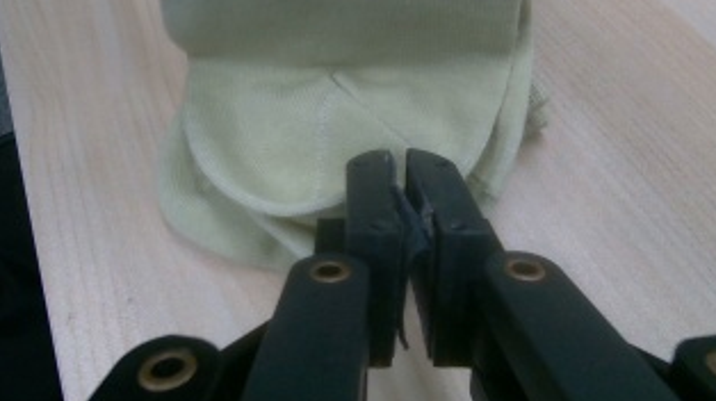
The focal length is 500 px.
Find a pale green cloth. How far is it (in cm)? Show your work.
Location: (345, 14)
Endpoints: (187, 82), (531, 60)
Apparent size = √((531 − 187)² + (82 − 60)²) = 345 px
Actual size ≈ 7.7 cm
Depth = focal length × actual size / apparent size = 500 × 7.7 / 345 = 11.2 cm
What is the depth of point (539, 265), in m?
0.067
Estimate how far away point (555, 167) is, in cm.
12.8
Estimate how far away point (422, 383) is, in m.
0.108
